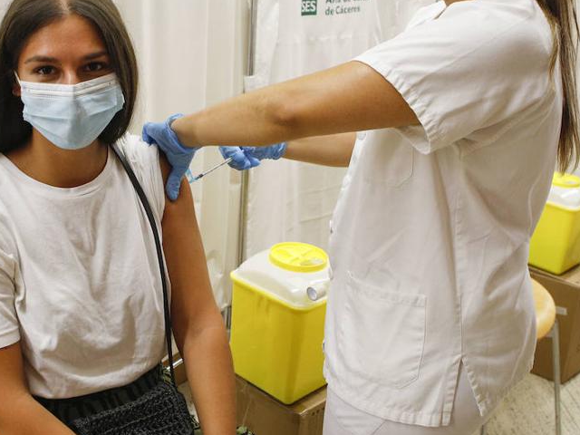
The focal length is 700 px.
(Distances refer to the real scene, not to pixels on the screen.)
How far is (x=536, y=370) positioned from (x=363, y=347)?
200 centimetres

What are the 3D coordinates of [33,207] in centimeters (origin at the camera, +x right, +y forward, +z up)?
(-43, 114, 1)

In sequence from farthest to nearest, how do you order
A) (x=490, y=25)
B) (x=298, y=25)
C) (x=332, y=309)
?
(x=298, y=25)
(x=332, y=309)
(x=490, y=25)

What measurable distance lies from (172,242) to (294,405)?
2.33ft

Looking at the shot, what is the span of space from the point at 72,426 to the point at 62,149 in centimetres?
47

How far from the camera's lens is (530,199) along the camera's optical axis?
47.7 inches

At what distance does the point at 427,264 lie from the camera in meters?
1.16

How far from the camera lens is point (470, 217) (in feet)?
3.76

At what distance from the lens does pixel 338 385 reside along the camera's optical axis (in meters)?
1.26

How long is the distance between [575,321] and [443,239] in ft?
6.35

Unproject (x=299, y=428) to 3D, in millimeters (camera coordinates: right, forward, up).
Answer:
(19, 1849, -537)

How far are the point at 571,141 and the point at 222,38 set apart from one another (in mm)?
1458

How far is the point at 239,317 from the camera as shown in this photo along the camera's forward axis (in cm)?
191

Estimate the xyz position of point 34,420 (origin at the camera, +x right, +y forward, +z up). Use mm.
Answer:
(-403, 1084, -321)

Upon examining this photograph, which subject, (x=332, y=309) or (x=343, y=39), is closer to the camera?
(x=332, y=309)

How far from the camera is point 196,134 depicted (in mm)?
1193

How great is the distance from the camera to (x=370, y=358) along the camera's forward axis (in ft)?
3.96

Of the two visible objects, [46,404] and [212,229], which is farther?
[212,229]

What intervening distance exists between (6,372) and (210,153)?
5.06 ft

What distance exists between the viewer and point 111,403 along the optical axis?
1219 millimetres

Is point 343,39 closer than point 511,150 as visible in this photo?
No

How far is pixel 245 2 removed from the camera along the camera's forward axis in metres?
2.47

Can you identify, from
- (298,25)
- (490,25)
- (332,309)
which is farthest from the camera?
(298,25)
